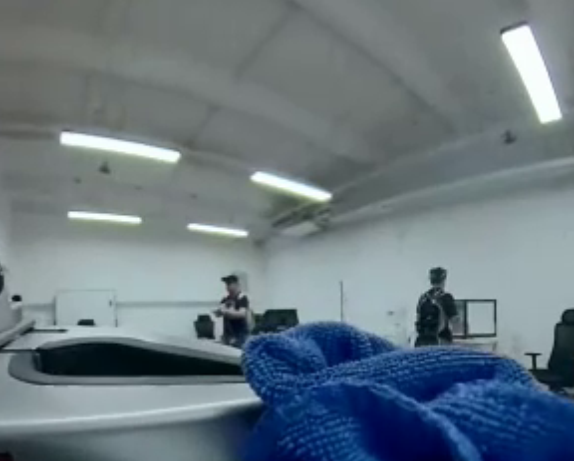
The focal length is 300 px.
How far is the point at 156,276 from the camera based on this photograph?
5837 millimetres

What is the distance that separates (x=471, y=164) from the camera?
340.2cm

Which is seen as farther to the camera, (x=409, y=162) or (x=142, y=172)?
(x=142, y=172)

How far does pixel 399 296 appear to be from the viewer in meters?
4.178

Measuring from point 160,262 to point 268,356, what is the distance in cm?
636.5

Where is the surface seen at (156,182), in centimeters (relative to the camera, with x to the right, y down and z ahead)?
(-215.9, -85.2, 519.8)

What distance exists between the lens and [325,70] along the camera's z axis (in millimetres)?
3191

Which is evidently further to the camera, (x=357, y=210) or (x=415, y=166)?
(x=357, y=210)

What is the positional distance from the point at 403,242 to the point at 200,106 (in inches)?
128.35

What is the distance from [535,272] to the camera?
8.938ft

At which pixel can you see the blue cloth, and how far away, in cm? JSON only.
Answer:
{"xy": [441, 436], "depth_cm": 5.3}

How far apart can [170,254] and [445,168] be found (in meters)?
5.043

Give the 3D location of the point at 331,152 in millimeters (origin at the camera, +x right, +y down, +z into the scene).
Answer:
(627, -1151, 4559)

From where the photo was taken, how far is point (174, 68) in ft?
10.388

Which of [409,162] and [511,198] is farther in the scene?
[409,162]

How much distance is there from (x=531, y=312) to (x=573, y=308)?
1.554 ft

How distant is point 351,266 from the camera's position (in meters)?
5.009

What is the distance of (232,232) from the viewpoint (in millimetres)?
6062
